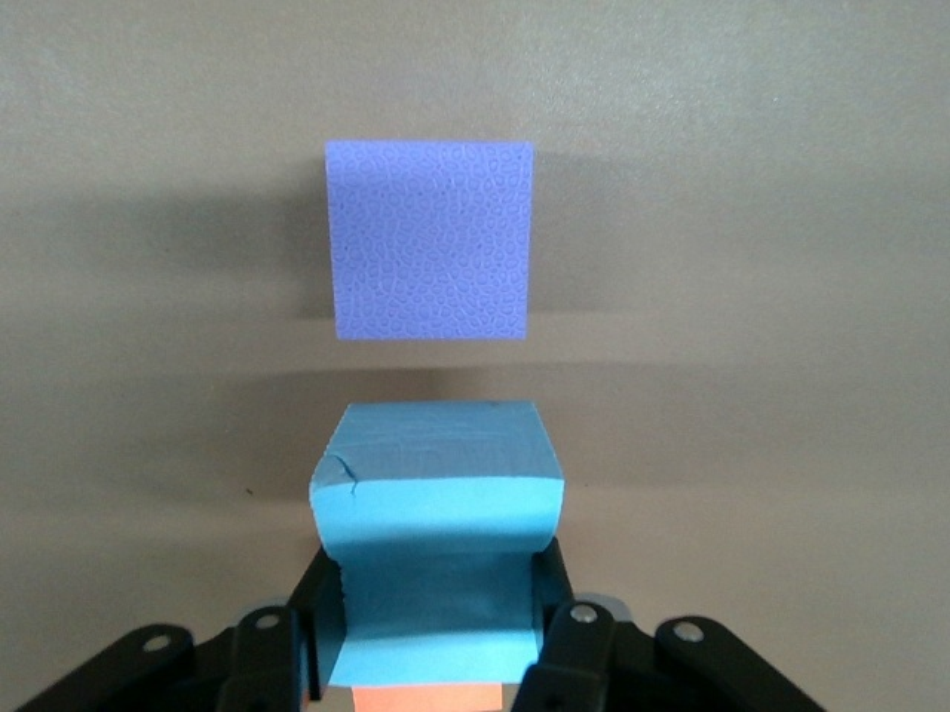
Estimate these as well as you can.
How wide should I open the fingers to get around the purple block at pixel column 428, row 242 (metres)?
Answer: About 0.058 m
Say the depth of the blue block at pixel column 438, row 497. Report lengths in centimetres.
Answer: About 13.5 cm
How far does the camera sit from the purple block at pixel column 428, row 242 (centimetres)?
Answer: About 16.5 cm
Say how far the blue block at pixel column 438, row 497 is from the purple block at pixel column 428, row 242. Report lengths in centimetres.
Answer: About 7.2 cm
